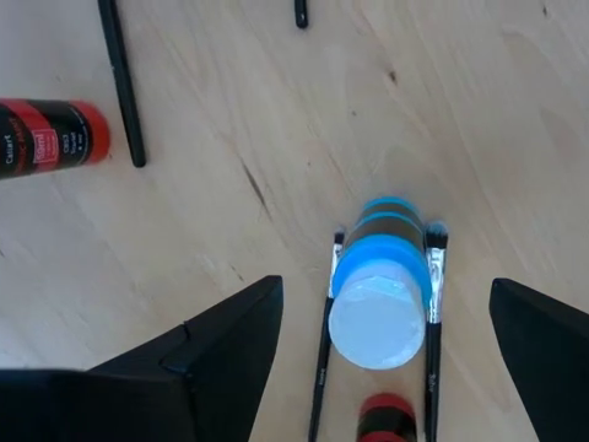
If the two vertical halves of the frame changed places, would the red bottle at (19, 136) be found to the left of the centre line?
no
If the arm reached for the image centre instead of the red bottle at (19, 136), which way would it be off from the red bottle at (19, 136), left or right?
right
